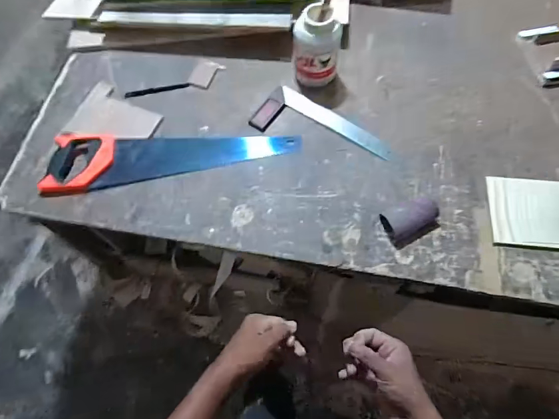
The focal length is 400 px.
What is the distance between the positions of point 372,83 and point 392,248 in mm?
390

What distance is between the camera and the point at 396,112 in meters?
0.87

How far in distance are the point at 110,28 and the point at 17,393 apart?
4.175ft

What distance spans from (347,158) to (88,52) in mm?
669

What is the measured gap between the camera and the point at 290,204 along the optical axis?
0.79 m

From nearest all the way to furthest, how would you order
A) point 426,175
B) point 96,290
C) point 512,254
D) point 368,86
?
point 512,254, point 426,175, point 368,86, point 96,290

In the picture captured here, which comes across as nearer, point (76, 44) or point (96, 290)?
point (76, 44)

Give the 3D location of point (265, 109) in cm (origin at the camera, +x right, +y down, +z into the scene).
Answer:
(-3.0, -22.1, 88.0)

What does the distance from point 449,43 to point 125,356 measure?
142.2 centimetres

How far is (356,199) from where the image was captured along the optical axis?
0.79 m

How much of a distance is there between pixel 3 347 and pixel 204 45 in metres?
1.32

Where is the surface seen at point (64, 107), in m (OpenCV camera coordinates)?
(-0.473, -0.225, 0.881)

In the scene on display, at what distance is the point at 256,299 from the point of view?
1382 millimetres

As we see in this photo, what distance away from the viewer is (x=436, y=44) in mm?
937

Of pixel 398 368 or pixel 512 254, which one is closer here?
pixel 398 368

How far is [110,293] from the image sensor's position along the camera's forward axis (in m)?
1.52

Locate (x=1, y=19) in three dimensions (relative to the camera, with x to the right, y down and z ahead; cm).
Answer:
(-144.1, -98.5, 207.1)

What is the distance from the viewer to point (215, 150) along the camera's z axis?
837mm

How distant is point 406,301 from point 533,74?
28.29 inches

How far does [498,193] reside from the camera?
0.78 meters

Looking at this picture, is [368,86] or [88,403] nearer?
[368,86]

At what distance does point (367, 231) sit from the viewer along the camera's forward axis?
764 millimetres

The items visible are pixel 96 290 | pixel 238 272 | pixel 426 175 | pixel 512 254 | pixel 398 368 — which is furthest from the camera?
pixel 96 290
